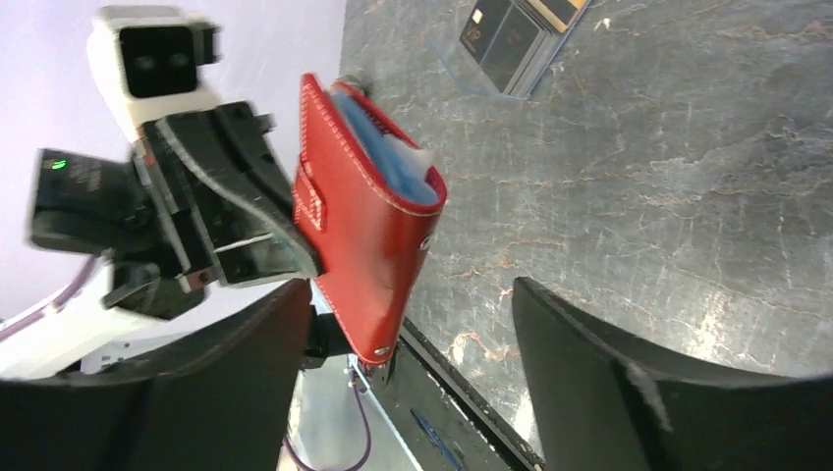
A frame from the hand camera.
The forward distance from the fingertips along the approach axis to the card holder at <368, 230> is 0.5 inches.
The forward distance from the fingertips along the approach axis to the black VIP card at <519, 31> is 9.4 inches.
Lining my fingers up with the black VIP card at <519, 31> takes a sideways move of 3.1 inches right.
Aligning the TCP with the card holder requires a shift to the left.
